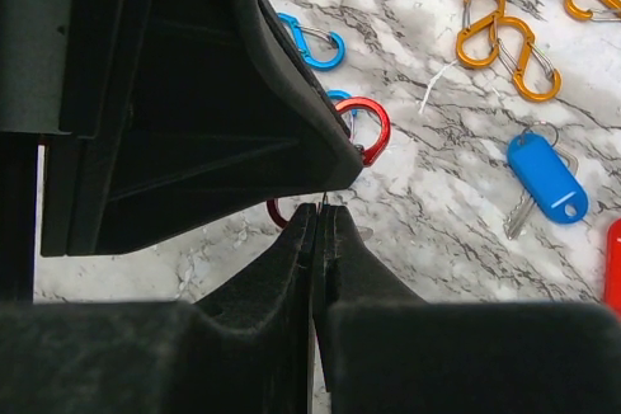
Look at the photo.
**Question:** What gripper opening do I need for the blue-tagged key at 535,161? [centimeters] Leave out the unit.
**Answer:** 2.2

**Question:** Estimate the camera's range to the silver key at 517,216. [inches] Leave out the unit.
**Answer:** 9.3

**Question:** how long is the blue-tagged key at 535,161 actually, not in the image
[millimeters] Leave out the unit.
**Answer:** 48

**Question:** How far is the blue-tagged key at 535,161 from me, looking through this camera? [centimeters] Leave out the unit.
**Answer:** 24.0

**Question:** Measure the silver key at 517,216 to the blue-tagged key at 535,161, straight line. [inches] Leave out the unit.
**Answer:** 1.1

